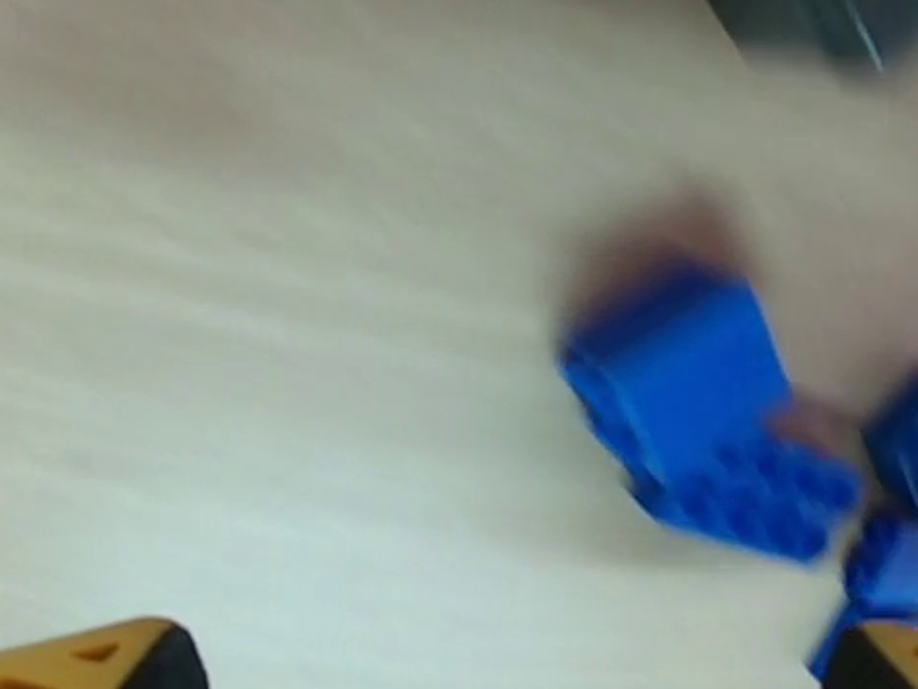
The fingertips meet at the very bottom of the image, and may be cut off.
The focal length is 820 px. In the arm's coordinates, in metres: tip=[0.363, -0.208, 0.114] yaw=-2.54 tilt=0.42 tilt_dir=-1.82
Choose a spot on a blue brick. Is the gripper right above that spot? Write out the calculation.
Blue brick: pixel (899, 559)
Where the gripper would land: (371, 394)
Error right in the image ≈ 0.166 m
Error up in the image ≈ -0.076 m
Image right, in the arm's axes = (cos(yaw), sin(yaw)) = (cos(-2.54), sin(-2.54)) = (-0.824, -0.566)
Image up, in the arm's axes = (-sin(yaw), cos(yaw)) = (0.566, -0.824)
Move = error right · image right + error up · image up = 0.166 · (-0.824, -0.566) + (-0.076) · (0.566, -0.824) = (-0.180, -0.031) m
New position = tip + move = (0.363, -0.208) + (-0.180, -0.031) = (0.183, -0.239) m
Length of the move = √((-0.180)² + (-0.031)²) = 0.183 m
Lined up (within 0.02 m)? 0.183 ≥ 0.02, so no
